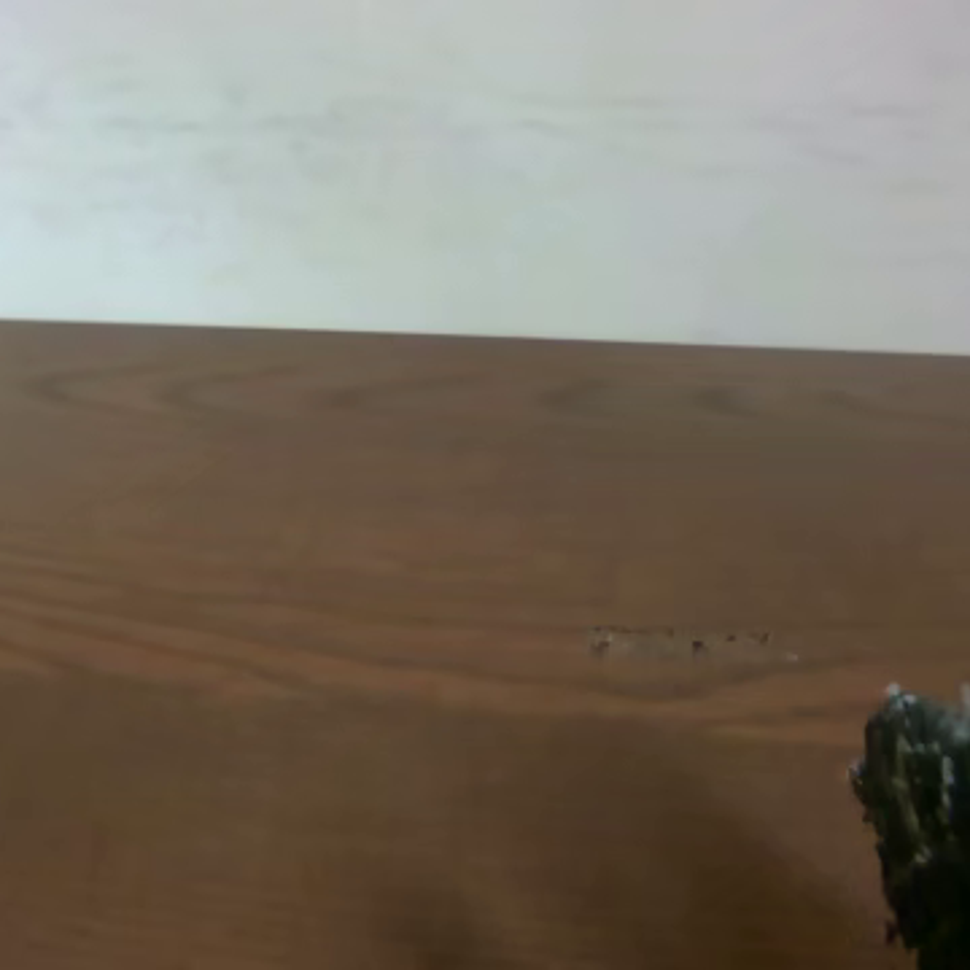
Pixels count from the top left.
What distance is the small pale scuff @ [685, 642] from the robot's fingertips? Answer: 10.8 inches
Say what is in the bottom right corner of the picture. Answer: A dark, rough-edged object
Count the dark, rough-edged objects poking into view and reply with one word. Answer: One
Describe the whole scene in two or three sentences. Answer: A brown surface with a wood-grain pattern fills most of the view, with a plain pale area above it. A small light-coloured mark is visible on the brown surface, and a dark, rough-edged object pokes in at the lower right. The picture is rather blurry.
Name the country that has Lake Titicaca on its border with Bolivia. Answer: Peru shares Lake Titicaca with Bolivia.
